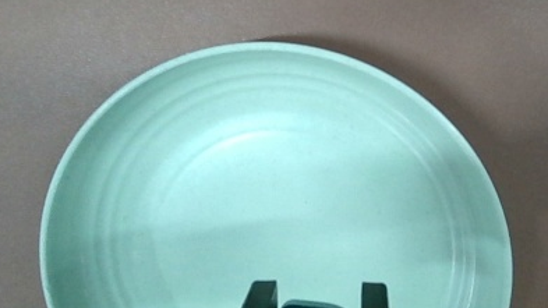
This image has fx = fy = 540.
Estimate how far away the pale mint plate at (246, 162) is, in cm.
22.4
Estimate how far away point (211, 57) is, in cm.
21.3
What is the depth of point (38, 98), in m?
0.245
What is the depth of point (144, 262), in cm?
24.9
